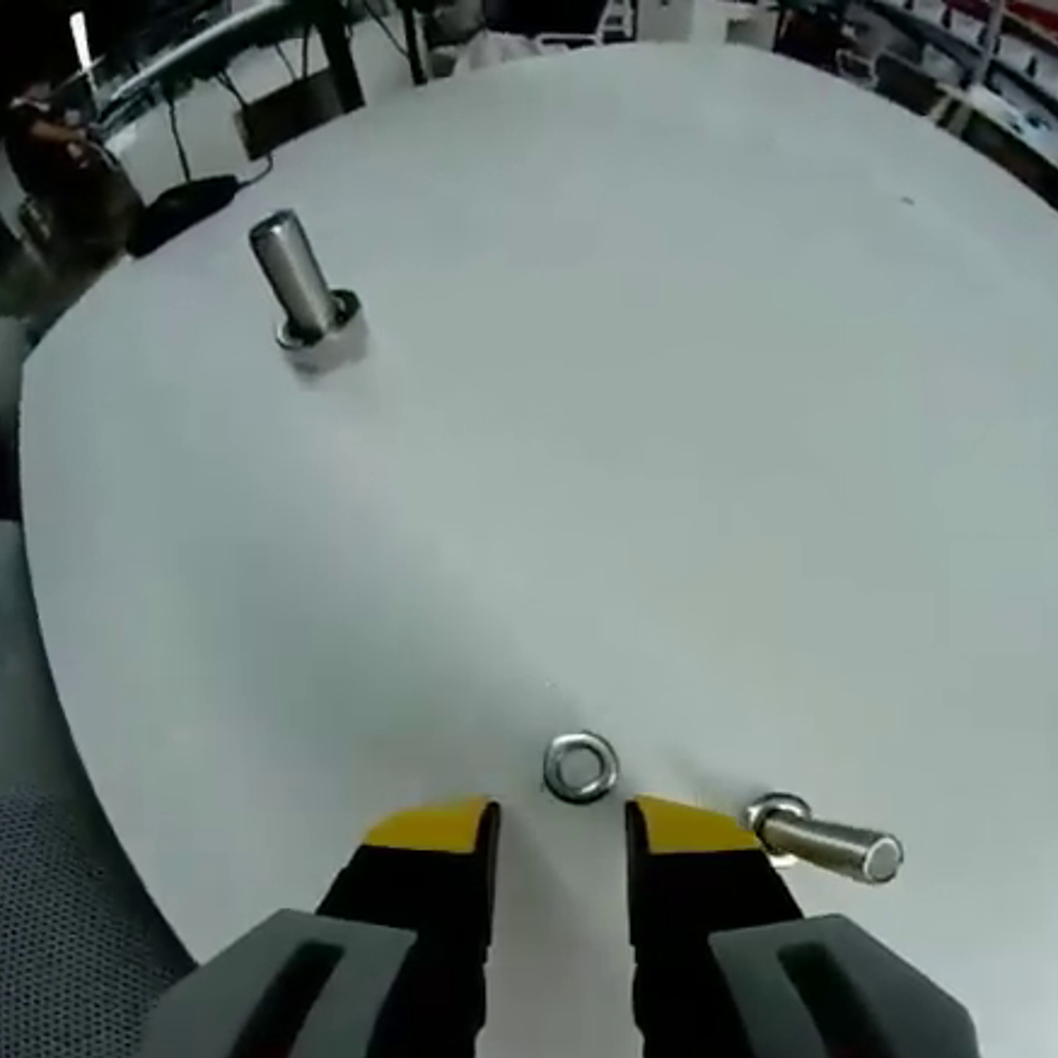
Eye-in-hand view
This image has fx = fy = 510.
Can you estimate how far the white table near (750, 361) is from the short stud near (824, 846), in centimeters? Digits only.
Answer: 16.6
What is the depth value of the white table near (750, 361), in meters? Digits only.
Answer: 0.171
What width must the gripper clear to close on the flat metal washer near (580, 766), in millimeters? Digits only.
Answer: 20
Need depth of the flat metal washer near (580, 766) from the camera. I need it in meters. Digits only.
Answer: 0.127
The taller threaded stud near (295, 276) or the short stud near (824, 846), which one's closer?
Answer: short stud
